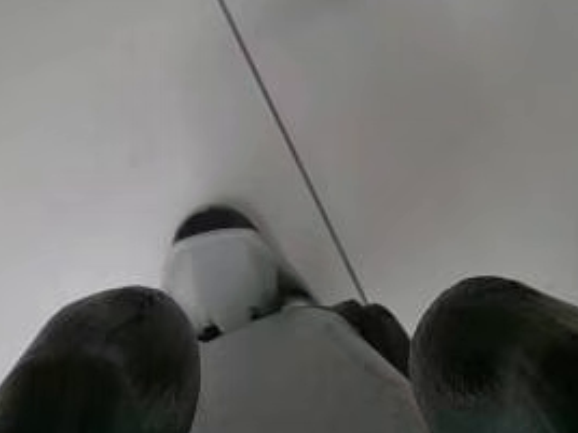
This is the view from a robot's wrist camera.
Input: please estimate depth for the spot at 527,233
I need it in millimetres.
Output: 666 mm.
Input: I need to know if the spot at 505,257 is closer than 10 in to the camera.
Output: No.
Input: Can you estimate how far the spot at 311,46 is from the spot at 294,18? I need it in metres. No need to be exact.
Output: 0.02 m.
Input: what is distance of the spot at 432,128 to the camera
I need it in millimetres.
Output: 652 mm.
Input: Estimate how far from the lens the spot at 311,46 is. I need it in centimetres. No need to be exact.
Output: 64 cm.
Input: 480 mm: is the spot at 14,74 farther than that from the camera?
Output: Yes.
